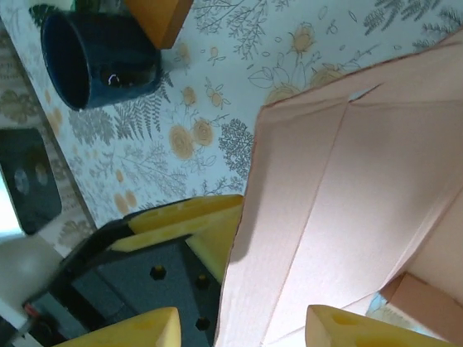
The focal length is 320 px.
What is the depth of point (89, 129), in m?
0.510
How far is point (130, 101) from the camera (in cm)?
40.9
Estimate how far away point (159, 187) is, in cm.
43.7
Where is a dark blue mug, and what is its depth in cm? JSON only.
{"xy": [101, 60], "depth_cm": 28.3}
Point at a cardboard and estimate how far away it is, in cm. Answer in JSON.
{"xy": [423, 302], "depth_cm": 22.5}
